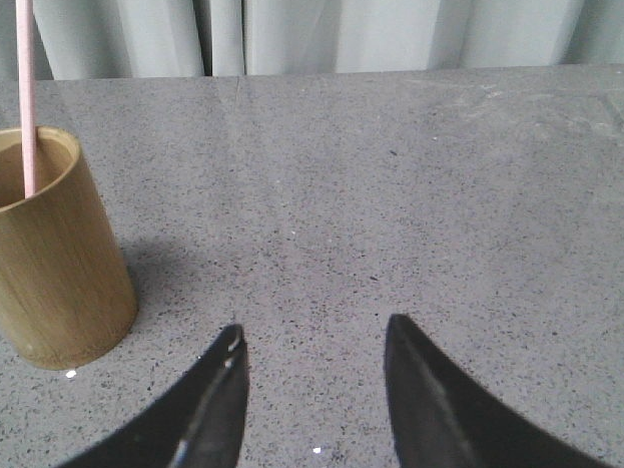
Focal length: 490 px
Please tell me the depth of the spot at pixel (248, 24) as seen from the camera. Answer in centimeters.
59.0 cm

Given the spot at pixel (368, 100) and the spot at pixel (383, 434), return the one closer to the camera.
the spot at pixel (383, 434)

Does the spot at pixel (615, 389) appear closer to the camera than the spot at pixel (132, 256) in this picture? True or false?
true

